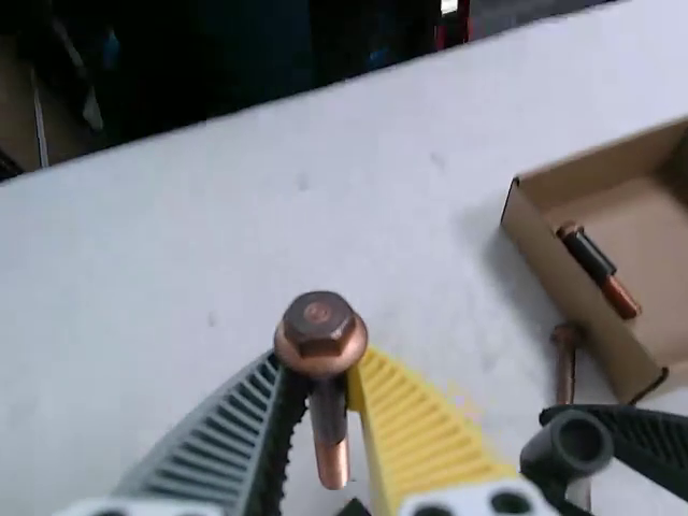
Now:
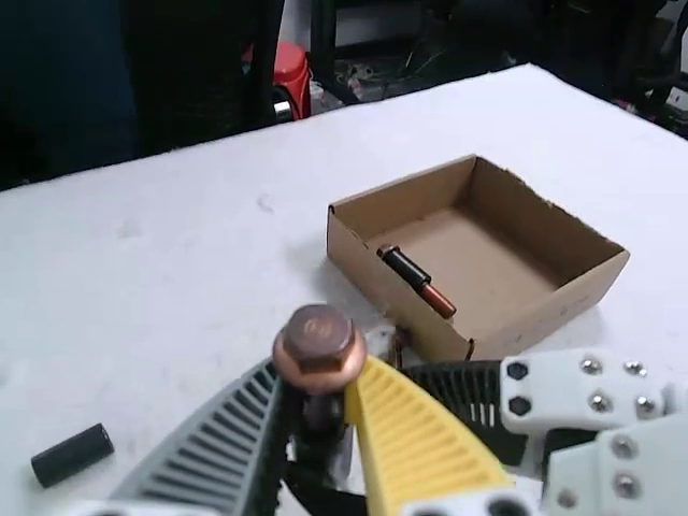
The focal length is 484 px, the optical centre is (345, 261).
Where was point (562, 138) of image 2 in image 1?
out of view
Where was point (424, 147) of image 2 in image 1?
[624, 93]
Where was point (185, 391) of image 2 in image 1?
hidden
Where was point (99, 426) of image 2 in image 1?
hidden
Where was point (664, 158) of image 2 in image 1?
out of view
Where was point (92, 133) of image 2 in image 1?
[268, 59]
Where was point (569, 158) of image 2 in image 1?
out of view
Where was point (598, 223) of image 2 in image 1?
out of view
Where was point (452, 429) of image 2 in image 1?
on the gripper
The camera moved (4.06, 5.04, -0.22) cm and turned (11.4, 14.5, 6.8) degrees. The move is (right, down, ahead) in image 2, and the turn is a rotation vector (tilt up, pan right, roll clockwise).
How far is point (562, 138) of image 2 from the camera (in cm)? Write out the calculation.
Match in image 1: out of view, so can't triangulate
Depth by eye ≈ 66.4 cm
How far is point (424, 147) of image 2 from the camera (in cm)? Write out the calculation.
Match in image 1: (624, 93)
Lens distortion: small
Corrected for the turn = (624, 93) rotated by (-11.4, -14.5, -6.8) degrees = (457, 186)
Disparity in y = 186 − 147 = 39 px
Pixels from centre = 186 − 261 = -75 px
Depth = (focal length × move down − pixels from centre × move ahead) ÷ disparity = (484 × 5.04 − (-75) × (-0.22)) ÷ 39 = (2439.36 − 16.5) ÷ 39 = 2422.86 ÷ 39 = 62.1 cm
